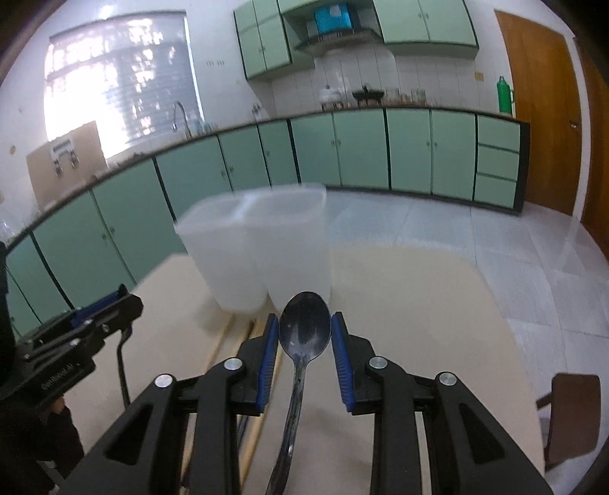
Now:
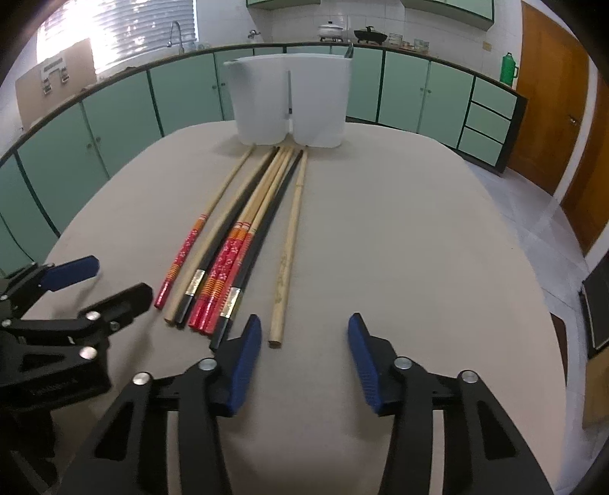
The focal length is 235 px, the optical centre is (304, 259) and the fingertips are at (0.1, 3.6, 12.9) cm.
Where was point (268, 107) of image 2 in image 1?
[237, 275]
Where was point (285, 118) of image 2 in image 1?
[259, 282]
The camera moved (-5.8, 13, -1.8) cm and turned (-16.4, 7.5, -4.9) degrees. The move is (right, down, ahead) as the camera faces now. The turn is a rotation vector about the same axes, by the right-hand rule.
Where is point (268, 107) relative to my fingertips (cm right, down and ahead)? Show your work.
Match in image 1: (237, 275)
Lens distortion: too large to triangulate
Depth ≈ 23.8 cm
Right of the camera ≈ -4.4 cm
Down from the camera ≈ -18.4 cm
From the fingertips = (right, down, depth) − fingertips = (-4.4, -18.4, 23.8) − (0.1, 3.6, 12.9) = (-4.5, -22.0, 10.9) cm
Would closing now pinch that exact spot? no
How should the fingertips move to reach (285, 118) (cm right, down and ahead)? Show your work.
Match in image 1: (259, 282)
Lens distortion: too large to triangulate
Depth ≈ 25.9 cm
Right of the camera ≈ -2.5 cm
Down from the camera ≈ -18.0 cm
From the fingertips = (right, down, depth) − fingertips = (-2.5, -18.0, 25.9) − (0.1, 3.6, 12.9) = (-2.6, -21.6, 13.0) cm
Would closing now pinch that exact spot? no
